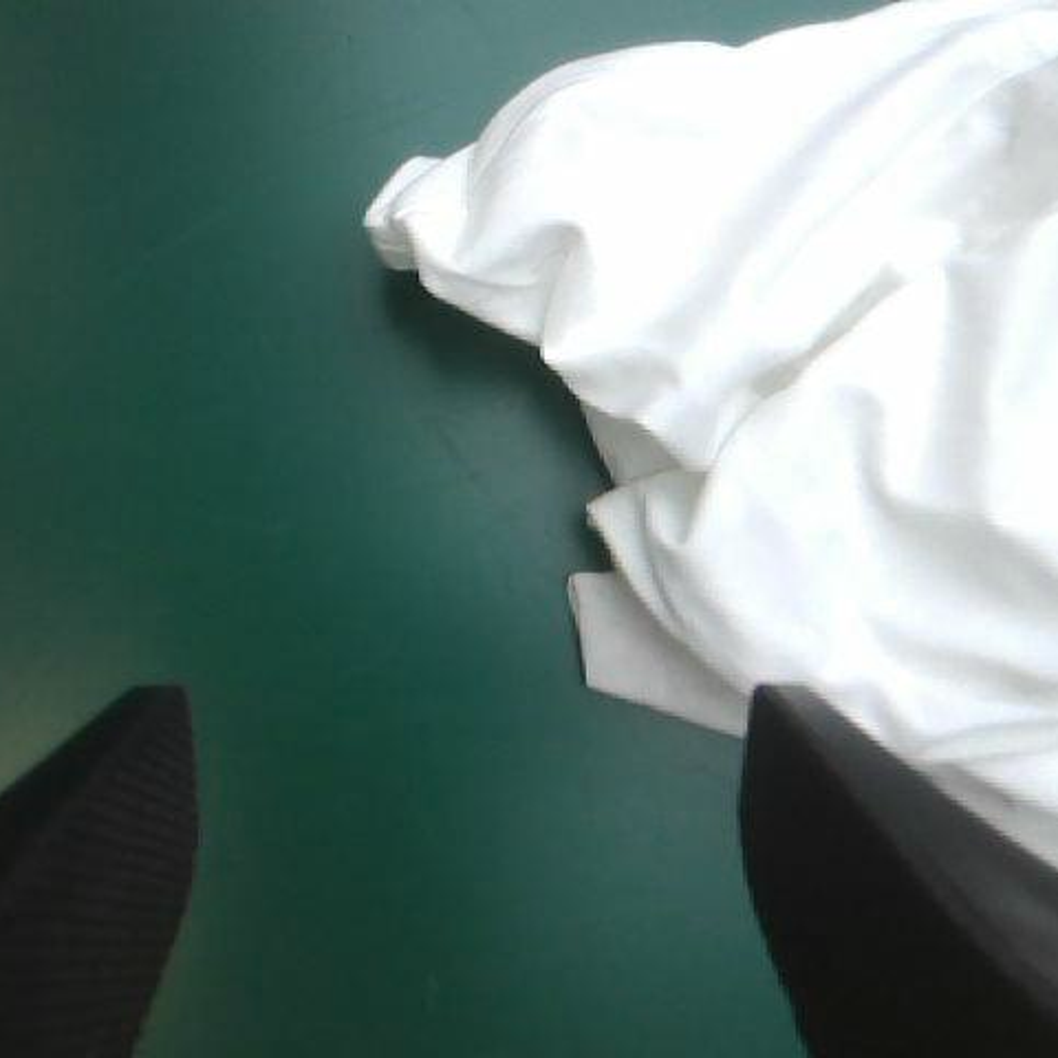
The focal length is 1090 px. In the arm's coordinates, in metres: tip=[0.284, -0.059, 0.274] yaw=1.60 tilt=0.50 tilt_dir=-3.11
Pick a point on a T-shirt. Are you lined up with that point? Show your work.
T-shirt: at (871, 375)
Going straight down, the gripper lands at: (475, 679)
Offset right in the picture ≈ 0.102 m
Offset up in the picture ≈ 0.075 m
Picture right, in the arm's axes = (cos(yaw), sin(yaw)) = (cos(1.60), sin(1.60)) = (-0.029, 1.000)
Picture up, in the arm's axes = (-sin(yaw), cos(yaw)) = (-1.000, -0.029)
Move = offset right · picture right + offset up · picture up = 0.102 · (-0.029, 1.000) + 0.075 · (-1.000, -0.029) = (-0.078, 0.100) m
Target = tip + move = (0.284, -0.059) + (-0.078, 0.100) = (0.206, 0.041) m
Distance to move = √((-0.078)² + 0.100²) = 0.127 m
Lined up (within 0.02 m)? 0.127 ≥ 0.02, so no
